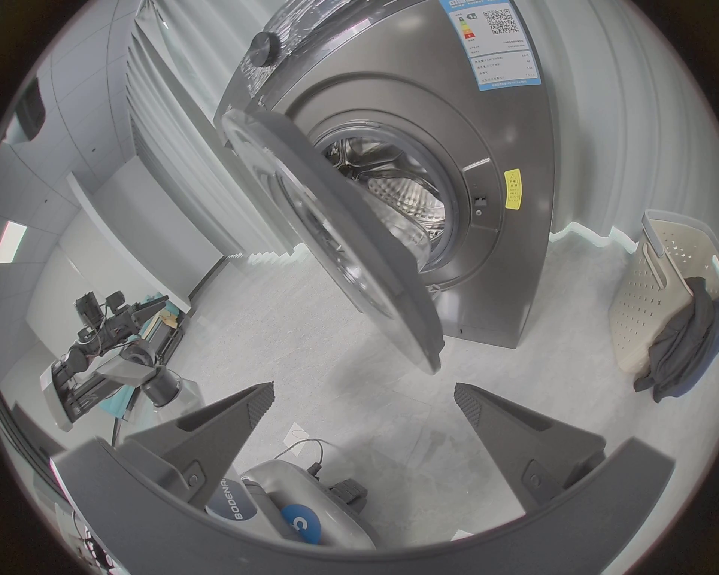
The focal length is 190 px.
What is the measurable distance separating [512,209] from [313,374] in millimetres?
802

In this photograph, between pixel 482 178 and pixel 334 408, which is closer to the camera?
pixel 482 178

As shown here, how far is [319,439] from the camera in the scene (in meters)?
0.544

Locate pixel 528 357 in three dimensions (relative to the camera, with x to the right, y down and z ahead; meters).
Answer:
(0.474, 0.196, 0.422)

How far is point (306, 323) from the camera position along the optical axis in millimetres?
975

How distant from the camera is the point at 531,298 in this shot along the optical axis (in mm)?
291

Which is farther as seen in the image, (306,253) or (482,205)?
(306,253)

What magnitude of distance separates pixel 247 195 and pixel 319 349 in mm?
1144

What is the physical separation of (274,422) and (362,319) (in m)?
0.569

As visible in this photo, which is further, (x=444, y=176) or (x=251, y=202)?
(x=251, y=202)

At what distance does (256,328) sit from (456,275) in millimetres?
1225

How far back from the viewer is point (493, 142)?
15.8 cm

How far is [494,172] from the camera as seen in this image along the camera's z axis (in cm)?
18.6

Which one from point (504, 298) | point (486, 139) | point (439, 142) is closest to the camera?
point (486, 139)

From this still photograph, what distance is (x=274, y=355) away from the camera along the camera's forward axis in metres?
0.924

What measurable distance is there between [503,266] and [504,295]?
77mm

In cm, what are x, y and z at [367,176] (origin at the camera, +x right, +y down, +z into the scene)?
(2.5, -38.2, 61.2)

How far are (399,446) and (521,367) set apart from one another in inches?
15.83

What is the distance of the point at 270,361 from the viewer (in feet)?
2.986

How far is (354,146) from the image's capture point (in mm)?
551

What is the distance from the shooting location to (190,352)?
1.492 m

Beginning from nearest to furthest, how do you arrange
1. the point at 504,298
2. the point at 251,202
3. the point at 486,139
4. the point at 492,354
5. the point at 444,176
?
1. the point at 486,139
2. the point at 444,176
3. the point at 504,298
4. the point at 492,354
5. the point at 251,202

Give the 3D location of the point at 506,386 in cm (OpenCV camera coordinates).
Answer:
(39.3, 26.5, 41.0)
